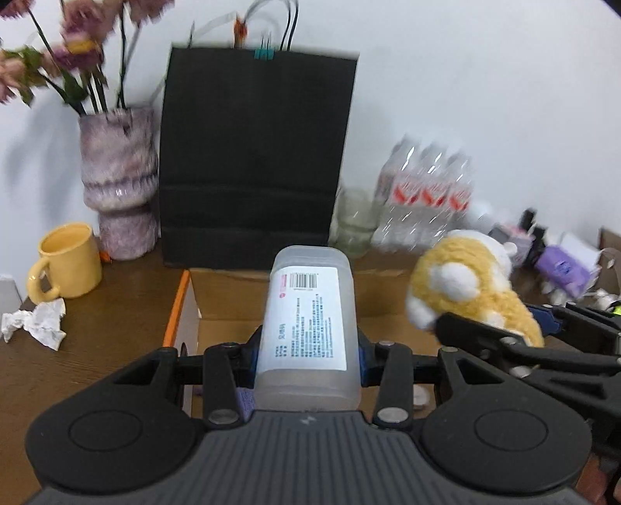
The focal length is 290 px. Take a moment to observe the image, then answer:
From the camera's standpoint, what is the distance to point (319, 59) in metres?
0.309

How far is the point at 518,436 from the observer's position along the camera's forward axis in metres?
0.042

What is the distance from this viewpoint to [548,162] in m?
0.543

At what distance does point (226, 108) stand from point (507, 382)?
39.0 cm

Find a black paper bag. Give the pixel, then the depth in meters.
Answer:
(256,163), 0.371 meters

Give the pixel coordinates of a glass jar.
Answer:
(355, 222)

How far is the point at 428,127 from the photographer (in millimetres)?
480

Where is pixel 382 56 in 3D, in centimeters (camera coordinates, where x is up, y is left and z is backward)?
(35.5, -12.8, -40.1)

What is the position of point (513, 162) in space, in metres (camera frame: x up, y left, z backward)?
(0.234, -0.488, -0.536)

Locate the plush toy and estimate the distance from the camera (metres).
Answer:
[466,291], 0.133 metres

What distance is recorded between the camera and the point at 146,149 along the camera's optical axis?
0.355 metres

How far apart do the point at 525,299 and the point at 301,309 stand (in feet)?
1.907

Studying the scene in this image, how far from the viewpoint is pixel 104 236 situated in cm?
38.8

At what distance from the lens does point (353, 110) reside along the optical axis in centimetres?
45.2

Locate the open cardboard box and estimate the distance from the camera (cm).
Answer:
[229,307], 33.1 cm

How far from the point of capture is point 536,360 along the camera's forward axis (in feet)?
0.260

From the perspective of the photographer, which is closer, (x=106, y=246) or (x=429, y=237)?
(x=106, y=246)

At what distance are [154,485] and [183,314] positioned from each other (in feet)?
0.782

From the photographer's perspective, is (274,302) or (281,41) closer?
(274,302)

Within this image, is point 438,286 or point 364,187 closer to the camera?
point 438,286

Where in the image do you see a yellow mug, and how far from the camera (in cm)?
[66,268], 29.1 cm

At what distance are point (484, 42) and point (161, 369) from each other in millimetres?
700

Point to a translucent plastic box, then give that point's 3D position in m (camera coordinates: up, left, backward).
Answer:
[309,330], at (-0.025, 0.000, -0.103)
